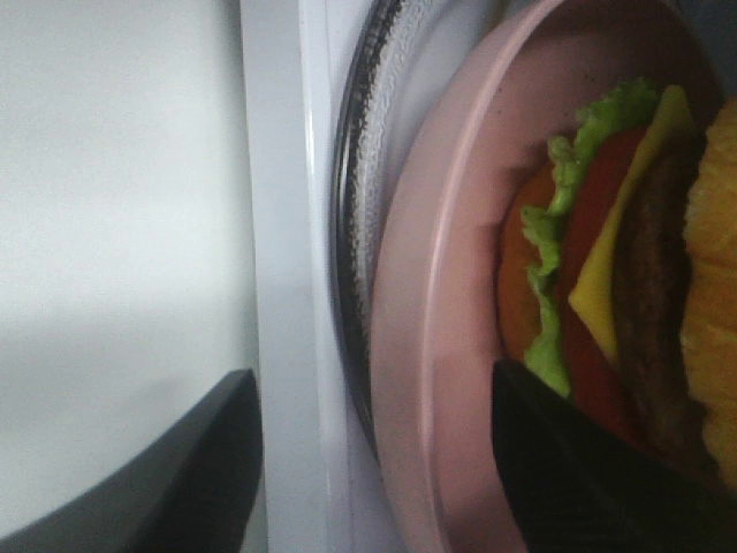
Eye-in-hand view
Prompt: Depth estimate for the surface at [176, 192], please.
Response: 6.8 in.

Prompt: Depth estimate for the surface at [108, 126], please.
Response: 6.3 in.

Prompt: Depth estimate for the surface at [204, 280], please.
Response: 7.0 in.

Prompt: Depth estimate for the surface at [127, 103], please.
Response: 6.4 in.

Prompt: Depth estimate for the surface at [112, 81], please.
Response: 6.3 in.

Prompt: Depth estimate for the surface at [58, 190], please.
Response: 5.9 in.

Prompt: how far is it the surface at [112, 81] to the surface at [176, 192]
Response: 1.4 in.

